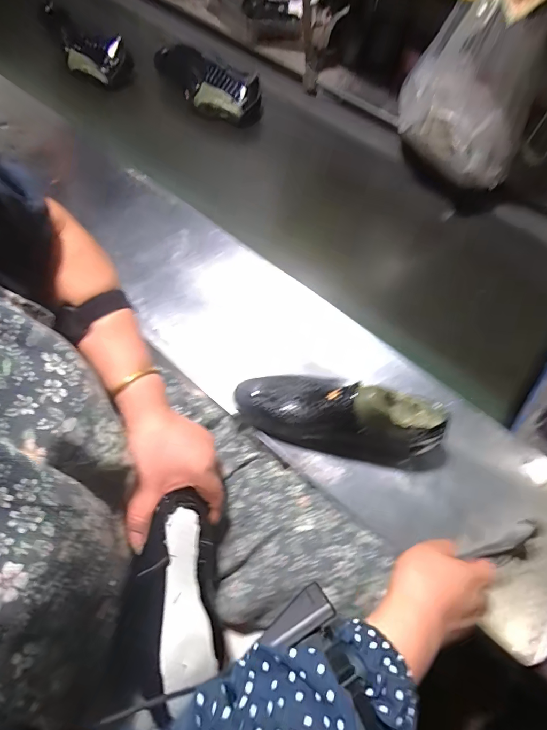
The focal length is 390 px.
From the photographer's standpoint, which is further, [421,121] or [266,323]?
[421,121]

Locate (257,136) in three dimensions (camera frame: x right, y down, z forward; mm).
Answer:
(-37, -530, 904)

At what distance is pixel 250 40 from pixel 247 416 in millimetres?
924

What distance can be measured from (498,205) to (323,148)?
1.262ft

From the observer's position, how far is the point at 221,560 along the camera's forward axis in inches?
17.40

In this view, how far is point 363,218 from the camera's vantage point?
82.9 centimetres

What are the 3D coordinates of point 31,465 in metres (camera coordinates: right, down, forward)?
(-0.144, 0.060, 0.232)

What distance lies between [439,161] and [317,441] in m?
0.558

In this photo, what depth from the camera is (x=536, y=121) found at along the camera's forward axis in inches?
31.88

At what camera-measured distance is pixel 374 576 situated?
418mm

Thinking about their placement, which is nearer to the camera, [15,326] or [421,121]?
[15,326]

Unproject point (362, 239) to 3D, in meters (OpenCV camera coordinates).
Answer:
(0.192, -0.270, 0.837)

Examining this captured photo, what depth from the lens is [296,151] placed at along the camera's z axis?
0.857 metres

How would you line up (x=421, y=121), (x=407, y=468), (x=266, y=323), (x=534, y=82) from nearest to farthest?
(x=407, y=468) < (x=266, y=323) < (x=421, y=121) < (x=534, y=82)

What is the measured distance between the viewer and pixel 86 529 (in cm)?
27.0

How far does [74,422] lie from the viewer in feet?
0.934

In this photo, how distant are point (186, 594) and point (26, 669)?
16.4 centimetres

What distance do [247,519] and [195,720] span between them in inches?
8.44

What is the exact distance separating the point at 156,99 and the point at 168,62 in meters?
0.078

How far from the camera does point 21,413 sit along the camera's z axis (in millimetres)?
255

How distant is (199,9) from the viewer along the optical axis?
38.57 inches

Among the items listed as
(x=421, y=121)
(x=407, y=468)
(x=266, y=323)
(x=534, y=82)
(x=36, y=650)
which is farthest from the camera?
(x=534, y=82)

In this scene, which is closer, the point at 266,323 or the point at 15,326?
the point at 15,326
